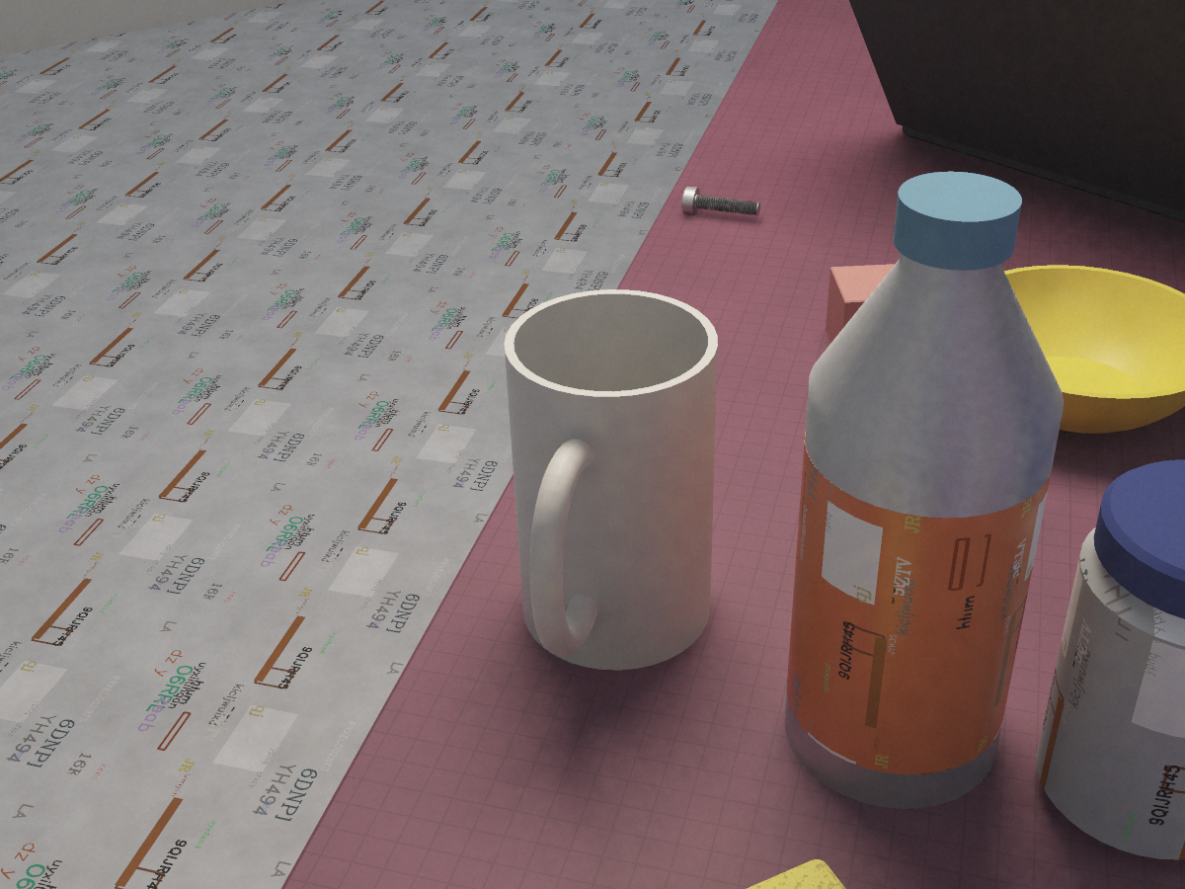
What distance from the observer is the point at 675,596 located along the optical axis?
0.47 metres

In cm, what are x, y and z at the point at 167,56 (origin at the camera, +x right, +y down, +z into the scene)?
(-94.5, -86.2, 310.4)

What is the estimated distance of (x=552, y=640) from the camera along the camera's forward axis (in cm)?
42.8

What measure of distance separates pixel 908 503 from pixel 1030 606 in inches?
6.38

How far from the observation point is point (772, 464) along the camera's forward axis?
575mm

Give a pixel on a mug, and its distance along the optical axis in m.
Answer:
(617, 473), 0.430 m

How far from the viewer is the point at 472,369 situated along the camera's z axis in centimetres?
195.6

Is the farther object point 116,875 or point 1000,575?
point 116,875

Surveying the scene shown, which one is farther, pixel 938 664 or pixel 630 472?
pixel 630 472

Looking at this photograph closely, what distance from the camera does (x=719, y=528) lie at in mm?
540

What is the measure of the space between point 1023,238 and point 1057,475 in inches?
8.61

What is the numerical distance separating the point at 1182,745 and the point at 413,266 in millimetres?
1939

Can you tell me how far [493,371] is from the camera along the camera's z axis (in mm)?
1950

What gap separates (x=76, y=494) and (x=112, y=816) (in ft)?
1.80

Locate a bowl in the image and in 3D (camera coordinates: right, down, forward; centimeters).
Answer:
[1107,343], at (23.2, -4.6, 62.8)

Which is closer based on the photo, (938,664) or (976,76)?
(938,664)

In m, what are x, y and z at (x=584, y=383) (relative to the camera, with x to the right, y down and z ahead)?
(-0.003, -0.021, 0.486)

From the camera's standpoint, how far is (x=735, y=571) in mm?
519

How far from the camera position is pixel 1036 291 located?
63.5cm
